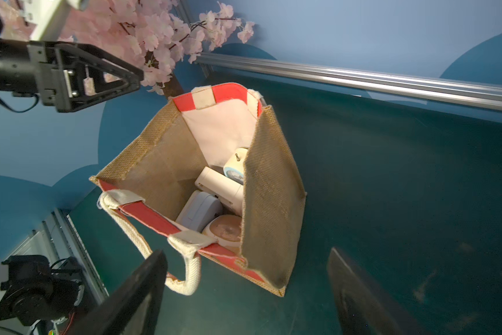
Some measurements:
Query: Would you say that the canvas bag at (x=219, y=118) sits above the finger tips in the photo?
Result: yes
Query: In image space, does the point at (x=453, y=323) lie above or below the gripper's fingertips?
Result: below
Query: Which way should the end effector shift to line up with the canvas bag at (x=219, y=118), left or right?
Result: left
